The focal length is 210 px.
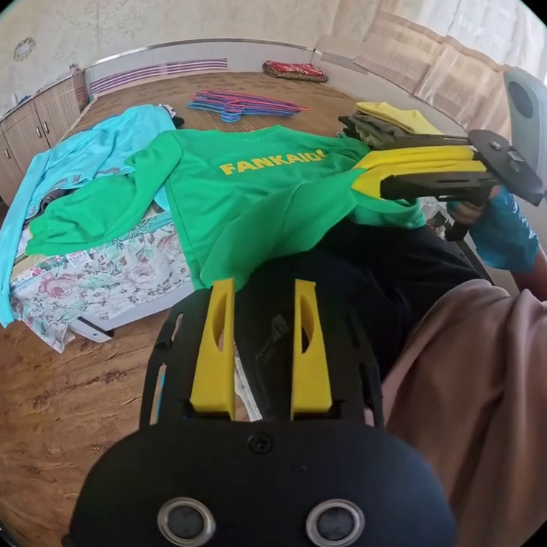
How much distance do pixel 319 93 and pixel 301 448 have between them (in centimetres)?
207.5

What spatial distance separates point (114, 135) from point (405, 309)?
93.7 cm

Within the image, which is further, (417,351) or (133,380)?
(133,380)

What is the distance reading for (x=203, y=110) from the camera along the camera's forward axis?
2.537 ft

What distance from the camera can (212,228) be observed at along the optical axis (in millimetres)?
347

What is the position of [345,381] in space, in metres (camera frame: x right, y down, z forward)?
(0.026, 0.039, 0.067)

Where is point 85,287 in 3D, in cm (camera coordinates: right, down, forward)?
(-49.9, 3.5, 41.9)

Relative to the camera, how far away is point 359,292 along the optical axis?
24.8 centimetres

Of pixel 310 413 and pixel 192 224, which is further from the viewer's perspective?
pixel 192 224

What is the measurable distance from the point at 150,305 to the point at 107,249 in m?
0.381

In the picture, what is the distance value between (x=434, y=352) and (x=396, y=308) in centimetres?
8.5

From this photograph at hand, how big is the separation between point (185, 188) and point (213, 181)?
61mm

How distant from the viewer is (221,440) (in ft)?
0.146

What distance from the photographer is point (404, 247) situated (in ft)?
1.016

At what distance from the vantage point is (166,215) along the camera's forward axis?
40.5cm

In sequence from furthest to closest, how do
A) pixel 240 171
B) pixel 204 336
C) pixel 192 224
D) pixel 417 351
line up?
pixel 240 171 → pixel 192 224 → pixel 417 351 → pixel 204 336

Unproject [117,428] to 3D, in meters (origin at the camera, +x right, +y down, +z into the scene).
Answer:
(-0.661, 0.652, 0.578)

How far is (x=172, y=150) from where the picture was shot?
1.266 feet

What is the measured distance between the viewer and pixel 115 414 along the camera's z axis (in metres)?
0.608

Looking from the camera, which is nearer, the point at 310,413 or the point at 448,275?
the point at 310,413

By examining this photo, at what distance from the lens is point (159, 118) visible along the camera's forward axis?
539 millimetres

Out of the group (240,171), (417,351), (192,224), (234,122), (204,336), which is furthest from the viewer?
(234,122)

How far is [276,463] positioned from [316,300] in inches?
2.87
